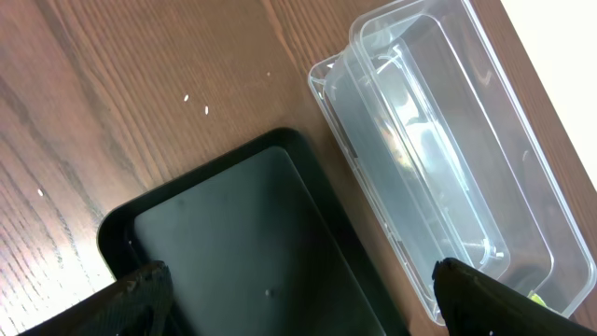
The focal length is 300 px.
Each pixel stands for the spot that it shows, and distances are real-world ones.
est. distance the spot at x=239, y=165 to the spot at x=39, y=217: 16.8 centimeters
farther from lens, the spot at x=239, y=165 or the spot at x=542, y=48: the spot at x=542, y=48
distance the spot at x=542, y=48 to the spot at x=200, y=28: 46.8 centimeters
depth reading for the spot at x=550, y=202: 29.7 centimeters
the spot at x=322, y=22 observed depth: 34.9 centimeters
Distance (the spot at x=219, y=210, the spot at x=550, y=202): 32.5 centimeters
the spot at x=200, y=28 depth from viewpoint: 30.5 centimeters
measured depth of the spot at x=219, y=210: 28.7 centimeters
